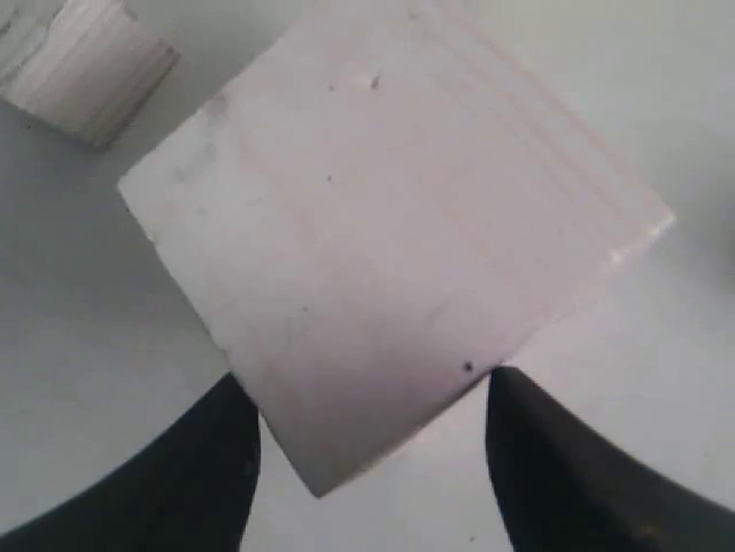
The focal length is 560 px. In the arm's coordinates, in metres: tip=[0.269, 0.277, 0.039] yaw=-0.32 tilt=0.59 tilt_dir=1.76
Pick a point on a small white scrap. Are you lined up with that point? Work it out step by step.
Small white scrap: pixel (83, 66)
Going straight down, the gripper lands at: (372, 413)
Offset right in the picture ≈ -0.120 m
Offset up in the picture ≈ 0.112 m
Picture right, in the arm's axes = (cos(yaw), sin(yaw)) = (cos(-0.32), sin(-0.32)) = (0.949, -0.315)
Picture up, in the arm's axes = (-sin(yaw), cos(yaw)) = (0.315, 0.949)
Move = offset right × picture right + offset up × picture up = -0.120 × (0.949, -0.315) + 0.112 × (0.315, 0.949) = (-0.079, 0.144) m
New position = tip + move = (0.269, 0.277) + (-0.079, 0.144) = (0.190, 0.421) m
Length of the move = √((-0.079)² + 0.144²) = 0.164 m
Lined up (within 0.02 m)? 0.164 ≥ 0.02, so no
